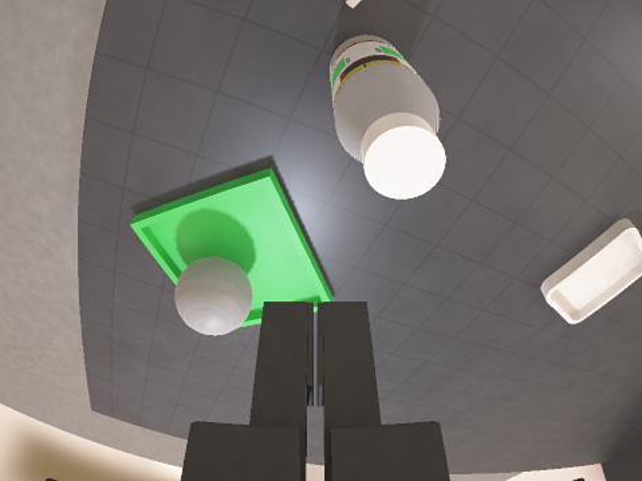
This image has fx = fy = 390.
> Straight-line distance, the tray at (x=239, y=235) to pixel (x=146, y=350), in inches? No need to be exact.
9 in
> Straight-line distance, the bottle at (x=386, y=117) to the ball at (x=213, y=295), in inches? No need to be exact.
8 in
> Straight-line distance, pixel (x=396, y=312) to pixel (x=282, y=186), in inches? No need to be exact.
7 in
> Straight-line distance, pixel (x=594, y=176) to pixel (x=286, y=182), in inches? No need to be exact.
11 in
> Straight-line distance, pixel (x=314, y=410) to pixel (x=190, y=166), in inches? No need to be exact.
16 in
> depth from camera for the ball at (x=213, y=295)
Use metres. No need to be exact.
0.29 m
